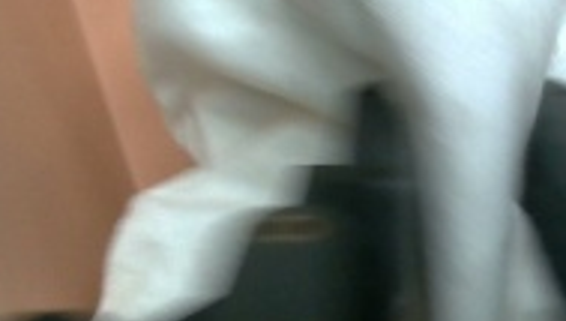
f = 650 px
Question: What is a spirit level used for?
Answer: Checking if a surface is level

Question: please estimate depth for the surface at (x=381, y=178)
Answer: 0.084 meters

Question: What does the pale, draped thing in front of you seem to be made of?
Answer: It seems to be made of soft fabric.

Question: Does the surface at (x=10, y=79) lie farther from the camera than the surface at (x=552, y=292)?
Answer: yes

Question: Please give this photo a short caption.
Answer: A blurred close-up of white cloth and dark shapes against an orange-brown background.

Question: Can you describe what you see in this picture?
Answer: A blurry close-up shows draped white fabric around dark objects, with a plain orange-brown surface on the left.

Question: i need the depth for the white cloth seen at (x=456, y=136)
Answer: 0.082 meters

